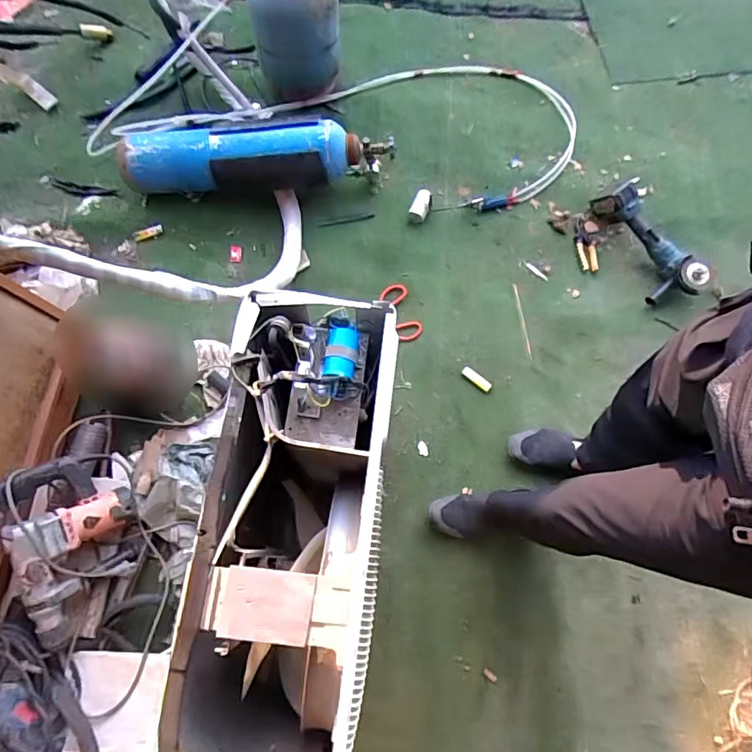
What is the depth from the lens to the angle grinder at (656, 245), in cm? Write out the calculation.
Edge pixels: (624, 182), (695, 295)
Real span across the view ≈ 36.9 cm
Apparent span = √((695 − 624)² + (295 − 182)²) = 133 px
Focal length ≈ 510 px
Distance = focal length × real span / apparent span = 510 × 36.9 / 133 = 141.5 cm
